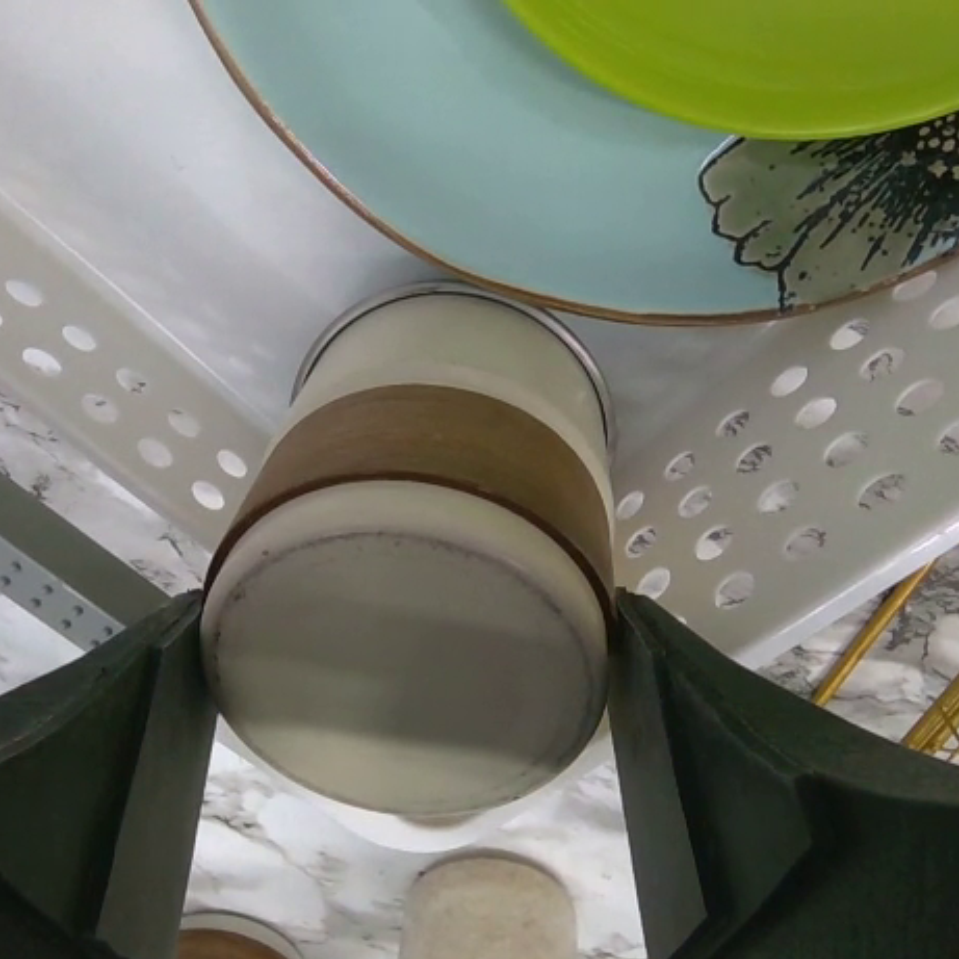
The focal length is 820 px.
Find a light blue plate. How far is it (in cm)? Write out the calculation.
Pixel: (562, 196)
Endpoints: (214, 43), (887, 282)
Size in the image = √((887 - 214)² + (282 - 43)²) = 714 px
Physical size ≈ 13.6 cm
Distance = focal length · physical size / size in the image = 820 · 13.6 / 714 = 15.6 cm
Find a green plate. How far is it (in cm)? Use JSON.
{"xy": [747, 67], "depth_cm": 14.3}
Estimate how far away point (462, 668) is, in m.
0.12
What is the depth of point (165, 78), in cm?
17.4
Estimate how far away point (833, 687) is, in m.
0.24
